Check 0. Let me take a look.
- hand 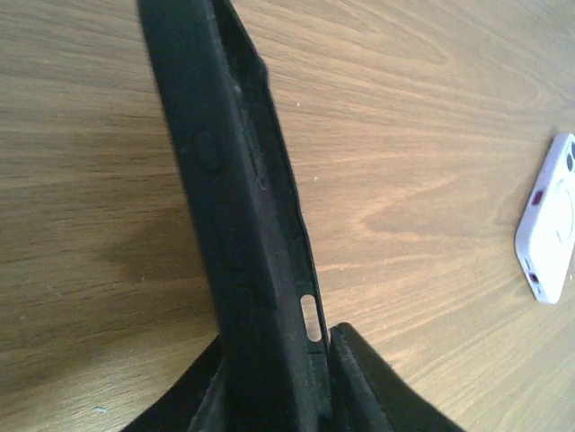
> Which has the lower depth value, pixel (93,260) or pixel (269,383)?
Pixel (269,383)
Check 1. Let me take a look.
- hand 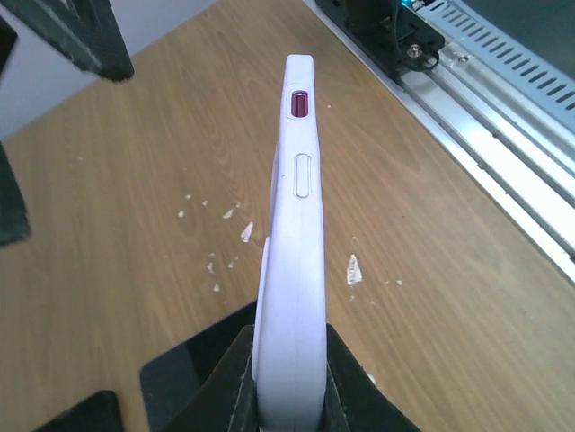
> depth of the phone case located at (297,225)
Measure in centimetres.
8 centimetres
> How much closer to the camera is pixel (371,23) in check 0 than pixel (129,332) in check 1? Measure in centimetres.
19 centimetres
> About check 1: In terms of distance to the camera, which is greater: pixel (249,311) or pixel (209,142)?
Pixel (209,142)
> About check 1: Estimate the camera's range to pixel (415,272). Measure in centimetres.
30 centimetres
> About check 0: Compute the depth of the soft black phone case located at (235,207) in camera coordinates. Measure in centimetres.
5 centimetres
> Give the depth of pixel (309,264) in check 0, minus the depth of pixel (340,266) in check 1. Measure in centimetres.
-19 centimetres
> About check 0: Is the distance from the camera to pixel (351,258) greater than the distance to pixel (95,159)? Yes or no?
Yes
